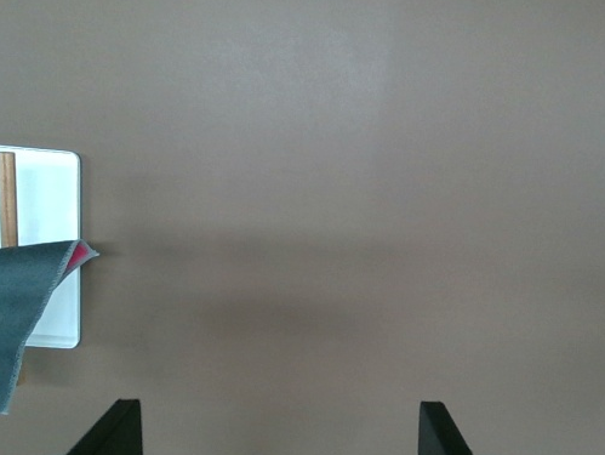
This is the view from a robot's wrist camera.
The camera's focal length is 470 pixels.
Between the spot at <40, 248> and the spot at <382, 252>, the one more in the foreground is the spot at <40, 248>.
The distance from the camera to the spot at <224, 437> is 62 cm.
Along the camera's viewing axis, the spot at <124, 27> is 52 cm out.
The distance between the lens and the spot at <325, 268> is 58 cm.
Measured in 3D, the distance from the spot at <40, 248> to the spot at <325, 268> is 31 cm.
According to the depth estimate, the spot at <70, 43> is 52 cm from the camera.
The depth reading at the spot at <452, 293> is 59 cm.
